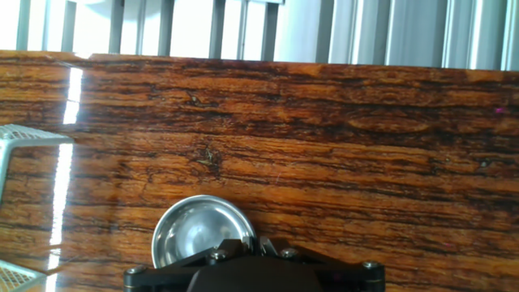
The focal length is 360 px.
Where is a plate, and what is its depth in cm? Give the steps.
Position in the image: (203, 231)
Edge pixels: (153, 237), (245, 216)
Size in the image = sqrt((245 - 153)**2 + (237 - 216)**2) = 94 px
Actual size ~ 6.5 cm
Depth = focal length * actual size / size in the image = 360 * 6.5 / 94 = 24.9 cm
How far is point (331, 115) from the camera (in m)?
0.27
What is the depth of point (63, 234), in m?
0.29
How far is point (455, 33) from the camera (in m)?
0.26
